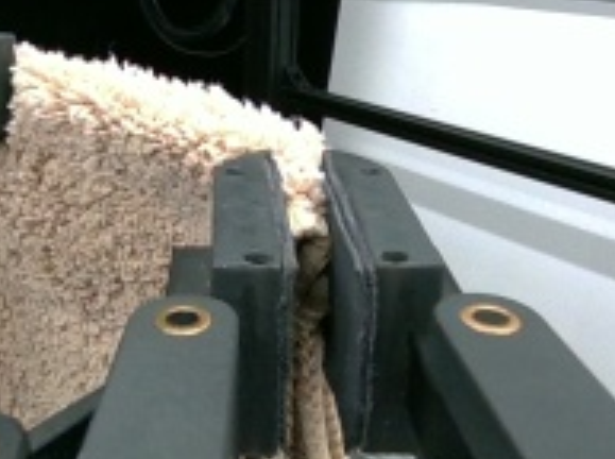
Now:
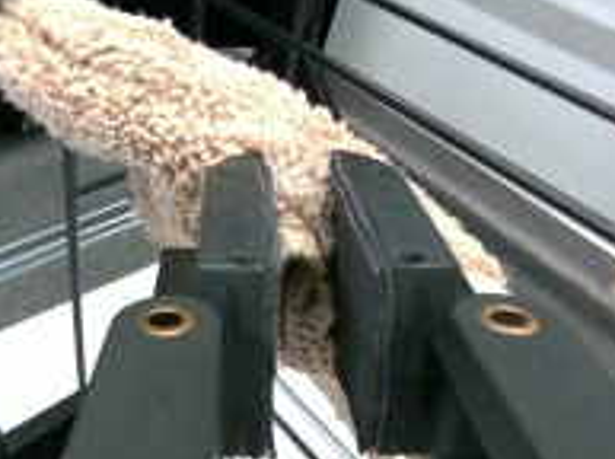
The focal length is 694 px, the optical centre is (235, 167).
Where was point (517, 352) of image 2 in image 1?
on the gripper
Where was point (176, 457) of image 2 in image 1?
on the gripper
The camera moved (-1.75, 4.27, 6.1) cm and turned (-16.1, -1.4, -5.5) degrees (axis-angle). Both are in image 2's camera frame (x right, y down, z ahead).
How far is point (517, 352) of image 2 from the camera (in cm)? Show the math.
Same point in image 1: it moves with the camera, so can't triangulate
Depth by eye ≈ 5.8 cm
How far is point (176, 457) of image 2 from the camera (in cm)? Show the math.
Same point in image 1: it moves with the camera, so can't triangulate
Depth by eye ≈ 5.1 cm
